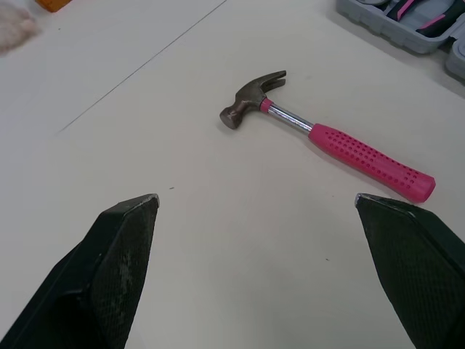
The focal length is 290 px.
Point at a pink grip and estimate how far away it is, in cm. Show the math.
Position in the image: (414, 185)
Opposite edges: (309, 132), (430, 193)
Size in the image = sqrt((430 - 309)^2 + (193 - 132)^2) = 136 px
Physical size ≈ 10.0 cm
Distance = focal length * physical size / size in the image = 290 * 10.0 / 136 = 21.3 cm
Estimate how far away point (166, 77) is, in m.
0.304
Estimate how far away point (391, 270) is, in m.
0.080
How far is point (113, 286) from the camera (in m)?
0.064
